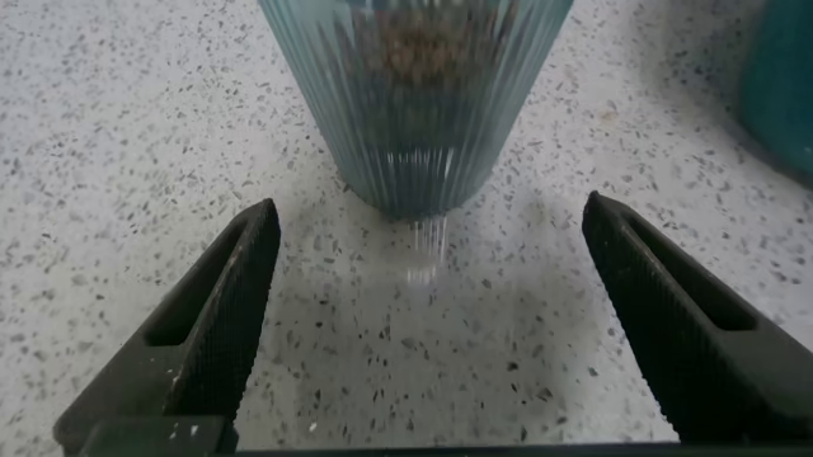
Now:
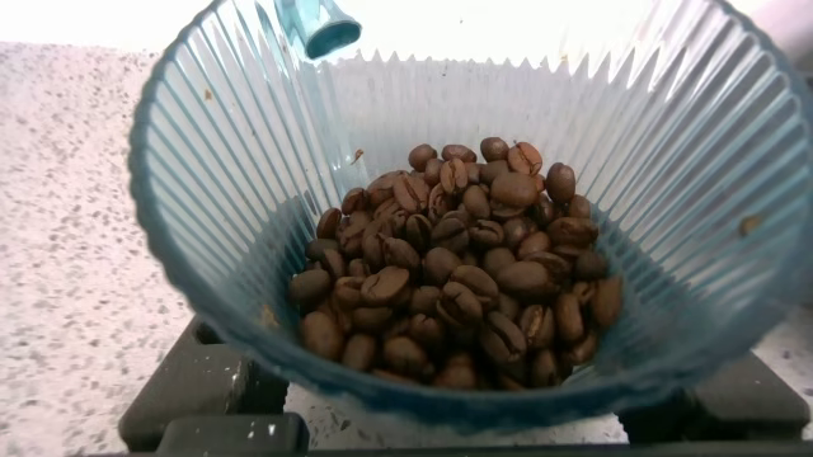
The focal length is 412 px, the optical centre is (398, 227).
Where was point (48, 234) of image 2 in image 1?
[59, 60]
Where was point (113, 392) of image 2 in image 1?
[149, 177]
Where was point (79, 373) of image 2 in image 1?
[116, 165]
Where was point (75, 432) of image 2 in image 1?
[123, 204]
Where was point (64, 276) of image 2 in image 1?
[83, 93]
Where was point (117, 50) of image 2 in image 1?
out of view
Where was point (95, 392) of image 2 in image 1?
[133, 177]
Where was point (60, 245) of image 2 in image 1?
[73, 69]
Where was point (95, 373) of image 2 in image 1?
[130, 164]
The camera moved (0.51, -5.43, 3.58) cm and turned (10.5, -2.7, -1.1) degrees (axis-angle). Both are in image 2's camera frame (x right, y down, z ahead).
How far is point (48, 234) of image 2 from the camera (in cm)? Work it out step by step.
Same point in image 1: (59, 60)
Lens distortion: small
Corrected for the turn = (59, 60) rotated by (-10.5, 2.7, 1.1) degrees = (110, 141)
Shift in y = 141 − 234 = -93 px
Pixels from centre = 141 − 227 = -86 px
Depth = (focal length × move down − pixels from centre × move ahead) / shift = (412 × (-5.43) − (-86) × 3.58) / (-93) = (-2237.16 − (-307.88)) / (-93) = -1929.28 / (-93) = 20.7 cm
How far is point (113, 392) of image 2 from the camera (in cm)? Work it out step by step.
Same point in image 1: (149, 177)
Lens distortion: small
Corrected for the turn = (149, 177) rotated by (-10.5, 2.7, 1.1) degrees = (177, 249)
Shift in y = 249 − 392 = -143 px
Pixels from centre = 249 − 227 = 22 px
Depth = (focal length × move down − pixels from centre × move ahead) / shift = (412 × (-5.43) − 22 × 3.58) / (-143) = (-2237.16 − 78.76) / (-143) = -2315.92 / (-143) = 16.2 cm
